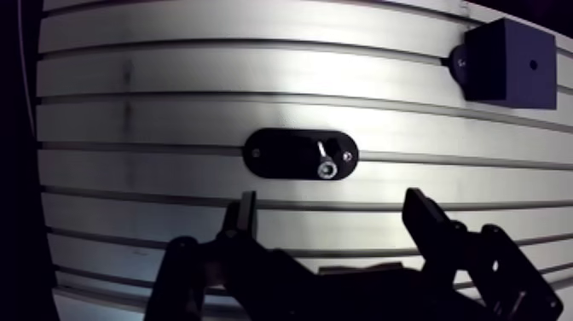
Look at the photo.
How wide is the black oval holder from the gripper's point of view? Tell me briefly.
In reality, the black oval holder is 1.8 inches wide.
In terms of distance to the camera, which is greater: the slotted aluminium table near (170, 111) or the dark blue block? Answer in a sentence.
Of the slotted aluminium table and the dark blue block, the more remote from the camera is the slotted aluminium table.
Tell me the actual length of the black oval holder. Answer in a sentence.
End to end, the black oval holder spans about 4.2 inches.
